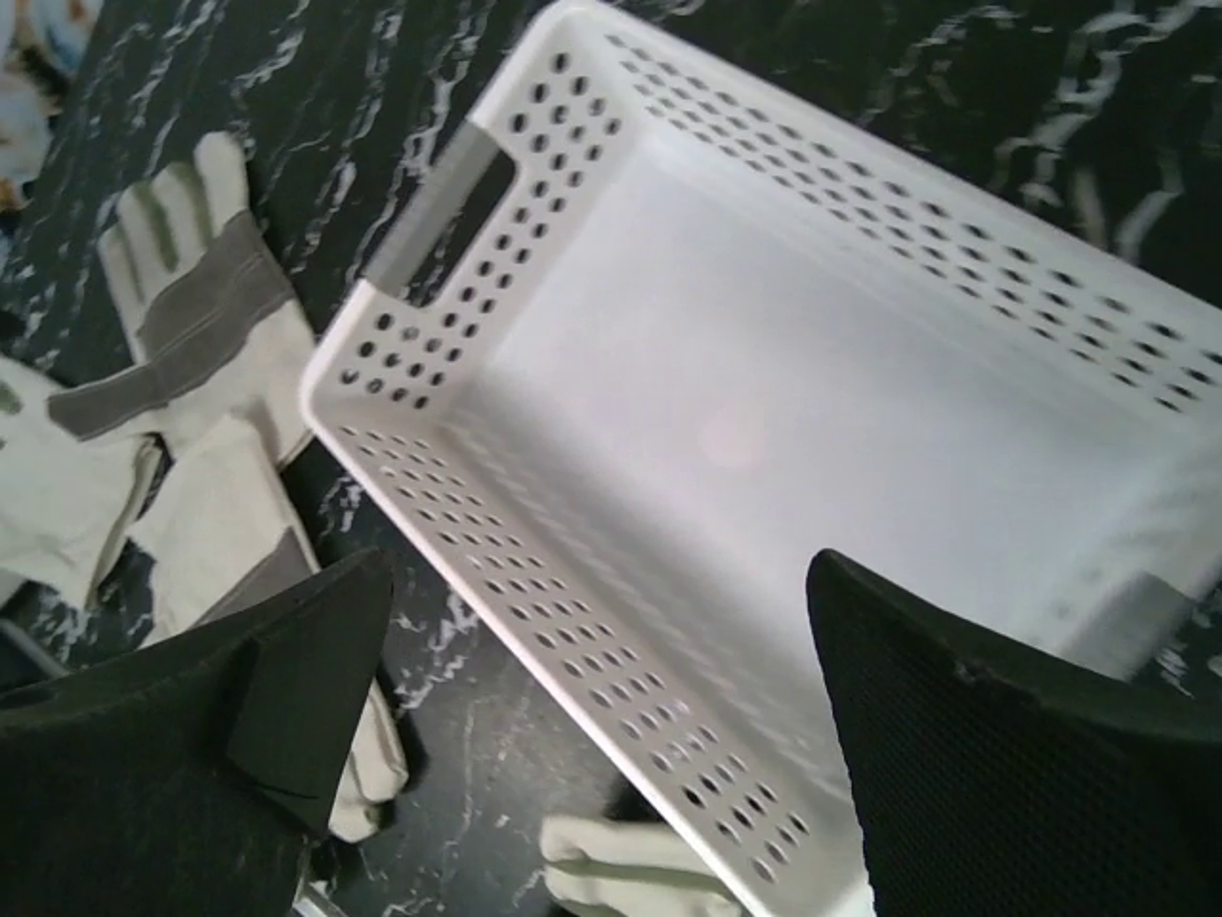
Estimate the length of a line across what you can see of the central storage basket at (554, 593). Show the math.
True size: about 20.9 cm
Edge pixels: (585, 732), (954, 177)
Size in the image = sqrt((954 - 585)^2 + (732 - 177)^2) = 666 px
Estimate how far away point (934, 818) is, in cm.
9.1
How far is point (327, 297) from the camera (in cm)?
44.7
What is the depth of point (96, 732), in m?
0.06
